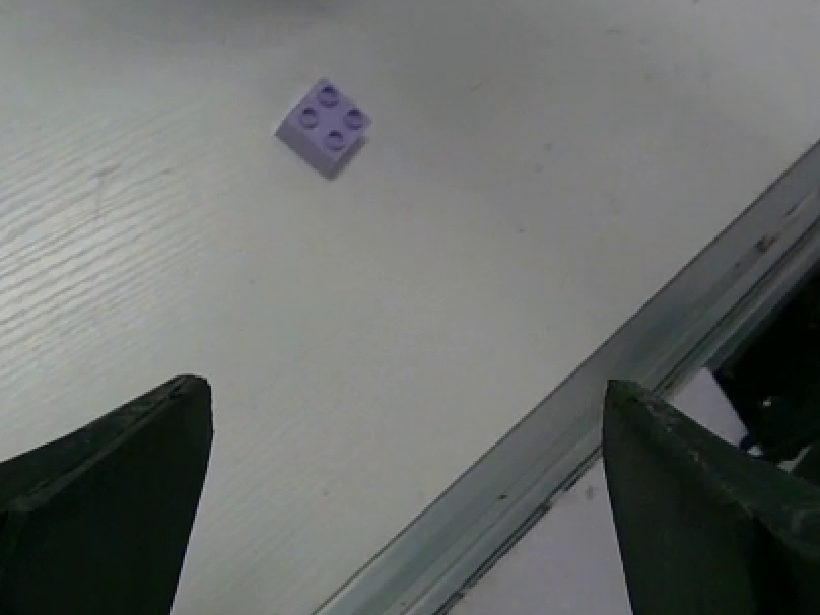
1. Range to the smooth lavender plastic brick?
37.7 cm
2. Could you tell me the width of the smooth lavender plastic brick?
3.5 cm
